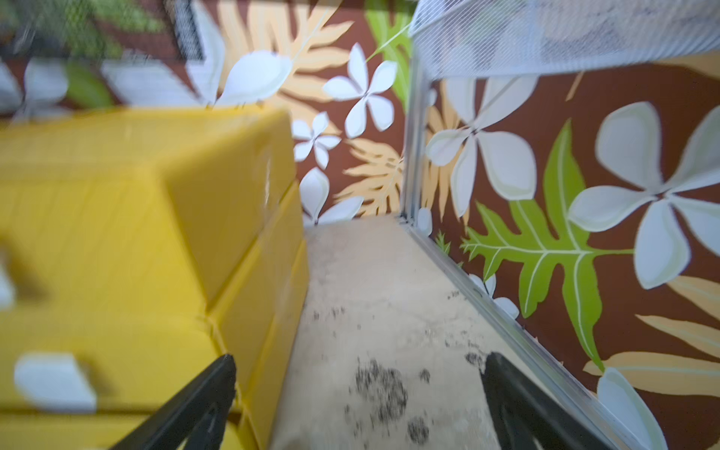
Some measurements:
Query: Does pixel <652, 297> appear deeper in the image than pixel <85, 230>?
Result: yes
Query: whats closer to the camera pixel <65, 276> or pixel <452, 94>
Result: pixel <65, 276>
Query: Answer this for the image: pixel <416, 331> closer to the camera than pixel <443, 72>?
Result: yes
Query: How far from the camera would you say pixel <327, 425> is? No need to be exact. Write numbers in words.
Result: twenty-two centimetres
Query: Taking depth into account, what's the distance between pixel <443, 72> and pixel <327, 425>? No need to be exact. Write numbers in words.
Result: fifty-one centimetres
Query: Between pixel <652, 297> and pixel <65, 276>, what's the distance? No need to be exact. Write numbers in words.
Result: forty-one centimetres
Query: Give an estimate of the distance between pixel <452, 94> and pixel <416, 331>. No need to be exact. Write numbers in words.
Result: thirty-seven centimetres
